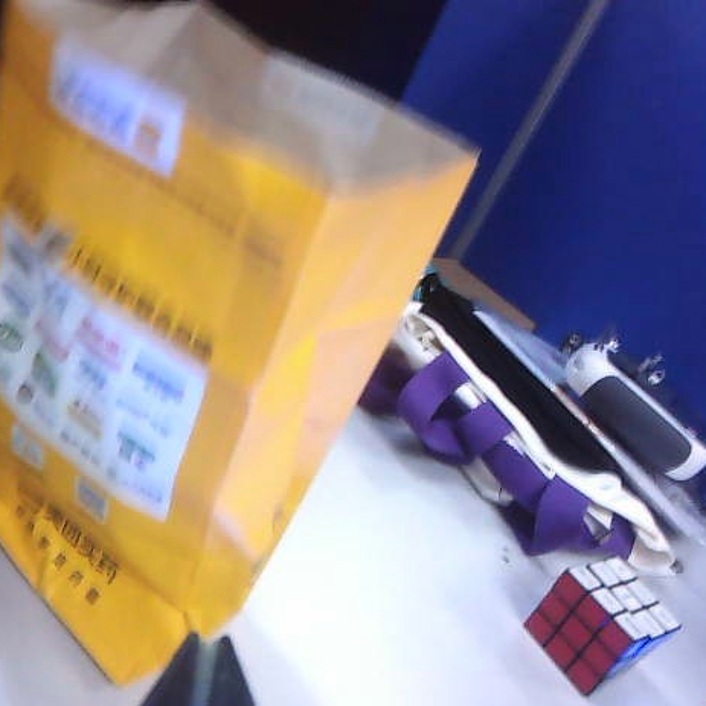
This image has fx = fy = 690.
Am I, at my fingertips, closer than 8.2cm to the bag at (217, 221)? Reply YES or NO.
NO
